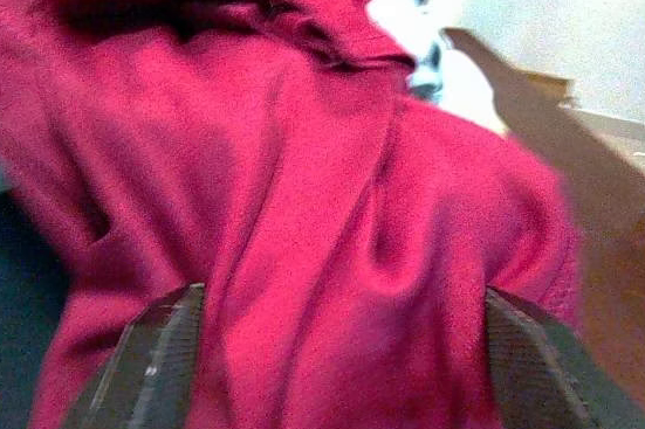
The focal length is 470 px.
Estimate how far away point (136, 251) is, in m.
0.11
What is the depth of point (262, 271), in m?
0.10
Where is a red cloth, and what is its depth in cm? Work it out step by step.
Pixel: (193, 123)
Edge pixels: (50, 240), (571, 240)
Size in pixels = 571 − 50 = 521 px
Actual size ≈ 13.1 cm
Distance = focal length × actual size / size in pixels = 470 × 13.1 / 521 = 11.8 cm
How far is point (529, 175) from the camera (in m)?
0.12
